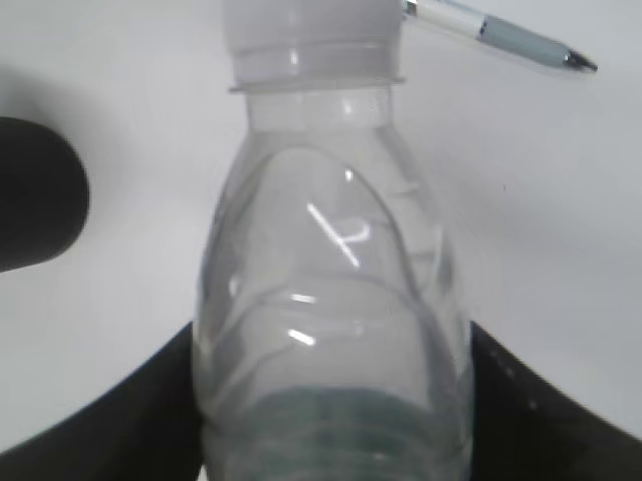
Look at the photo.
<question>Taking depth into account, what's the distance between pixel 503,318 and pixel 100,179? I need it in mm.</question>
<answer>215 mm</answer>
<question>What's the depth to pixel 450,49? I need it in mm.</question>
<answer>231 mm</answer>
<question>Checking: how far is pixel 163,181 from my camera right now? I need it in mm.</question>
<answer>253 mm</answer>
<question>Measure how far pixel 450,49 and pixel 163,181 are from each other. I need it in mm.</question>
<answer>155 mm</answer>
<question>How far is pixel 492,187 to pixel 180,78? I need it in mm.</question>
<answer>162 mm</answer>
<question>What's the camera depth reading for pixel 382,39? I need it in mm.</question>
<answer>233 mm</answer>
<question>how far away is pixel 503,318 from the camera in this shot
I need it in mm.</question>
<answer>243 mm</answer>
<question>Please tell me the depth of pixel 492,187 as seen from the camera. I need it in mm.</question>
<answer>237 mm</answer>
